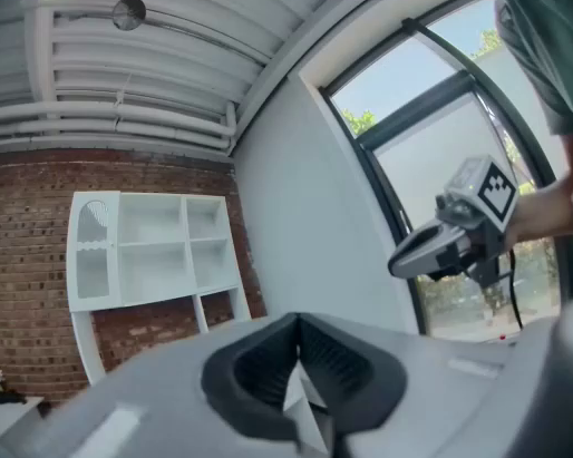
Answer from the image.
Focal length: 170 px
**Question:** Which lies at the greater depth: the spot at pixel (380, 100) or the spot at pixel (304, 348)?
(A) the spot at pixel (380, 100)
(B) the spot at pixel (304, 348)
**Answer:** A

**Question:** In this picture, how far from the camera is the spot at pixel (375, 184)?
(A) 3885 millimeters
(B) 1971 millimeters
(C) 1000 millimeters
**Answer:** C

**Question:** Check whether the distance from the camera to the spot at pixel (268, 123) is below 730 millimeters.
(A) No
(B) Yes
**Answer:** A

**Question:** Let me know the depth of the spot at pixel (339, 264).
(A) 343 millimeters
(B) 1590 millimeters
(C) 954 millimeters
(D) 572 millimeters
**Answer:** C

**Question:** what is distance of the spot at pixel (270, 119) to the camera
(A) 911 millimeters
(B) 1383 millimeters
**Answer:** B

